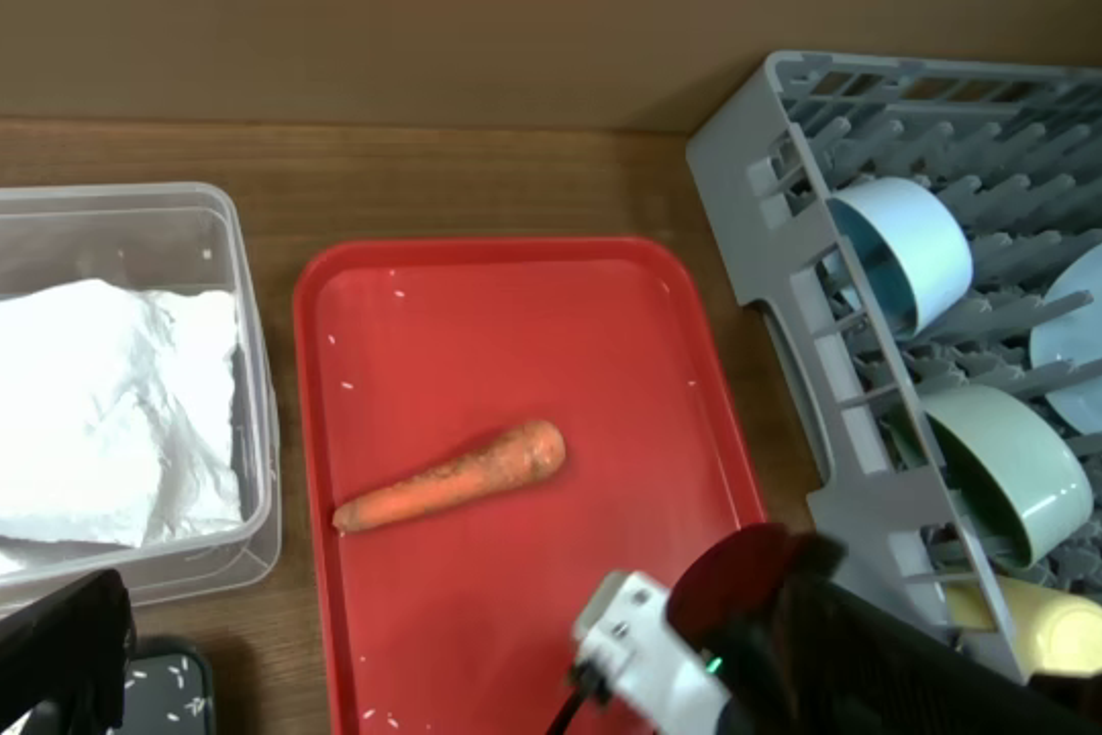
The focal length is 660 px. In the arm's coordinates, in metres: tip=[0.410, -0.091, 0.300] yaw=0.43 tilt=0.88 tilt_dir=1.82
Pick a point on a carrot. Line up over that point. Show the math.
Carrot: pixel (519, 460)
Where the gripper would land: (340, 639)
Error right in the picture ~ 0.096 m
Error up in the picture ~ 0.100 m
Picture right, in the arm's axes = (cos(yaw), sin(yaw)) = (cos(0.43), sin(0.43)) = (0.909, 0.417)
Picture up, in the arm's axes = (-sin(yaw), cos(yaw)) = (-0.417, 0.909)
Move = error right * picture right + error up * picture up = 0.096 * (0.909, 0.417) + 0.100 * (-0.417, 0.909) = (0.046, 0.131) m
Target = tip + move = (0.410, -0.091) + (0.046, 0.131) = (0.456, 0.040) m
Length of the move = sqrt(0.046**2 + 0.131**2) = 0.139 m
Already lined up (within 0.02 m)? 0.139 >= 0.02, so no
